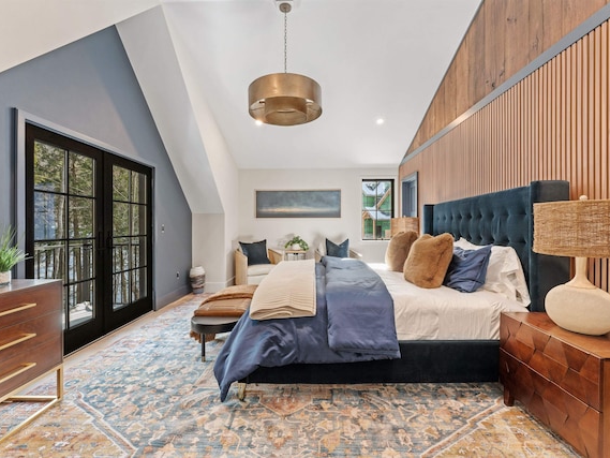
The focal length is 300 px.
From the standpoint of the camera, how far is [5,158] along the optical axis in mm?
2126

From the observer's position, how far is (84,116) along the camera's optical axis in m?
2.76

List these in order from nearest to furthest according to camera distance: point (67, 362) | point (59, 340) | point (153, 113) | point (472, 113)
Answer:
1. point (59, 340)
2. point (67, 362)
3. point (472, 113)
4. point (153, 113)

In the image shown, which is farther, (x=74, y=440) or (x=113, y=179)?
(x=113, y=179)

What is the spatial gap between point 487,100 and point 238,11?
2.42 m

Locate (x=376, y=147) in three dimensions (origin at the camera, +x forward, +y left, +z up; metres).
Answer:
(5.02, -1.19, 1.35)

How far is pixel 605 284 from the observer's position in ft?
5.60

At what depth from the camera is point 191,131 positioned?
380 centimetres

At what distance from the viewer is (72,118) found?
8.68 ft

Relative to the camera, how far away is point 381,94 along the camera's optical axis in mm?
3865

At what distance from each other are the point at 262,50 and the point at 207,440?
3.40 metres

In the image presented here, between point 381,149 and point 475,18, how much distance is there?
2301mm

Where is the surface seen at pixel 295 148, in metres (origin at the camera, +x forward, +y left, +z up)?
(5.08, 0.16, 1.34)

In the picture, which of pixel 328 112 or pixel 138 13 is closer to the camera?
pixel 138 13

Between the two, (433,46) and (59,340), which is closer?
(59,340)

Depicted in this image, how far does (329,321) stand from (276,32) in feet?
9.21

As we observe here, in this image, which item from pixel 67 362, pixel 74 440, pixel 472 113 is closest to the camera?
pixel 74 440

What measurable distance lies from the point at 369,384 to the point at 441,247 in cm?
113

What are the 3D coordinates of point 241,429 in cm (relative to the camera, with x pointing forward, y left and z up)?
(168, 35, -110)

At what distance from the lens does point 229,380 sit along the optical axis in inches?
73.5

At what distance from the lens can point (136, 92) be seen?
11.3 feet

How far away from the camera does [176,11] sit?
9.23 feet

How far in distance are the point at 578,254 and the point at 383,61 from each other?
2.83 meters
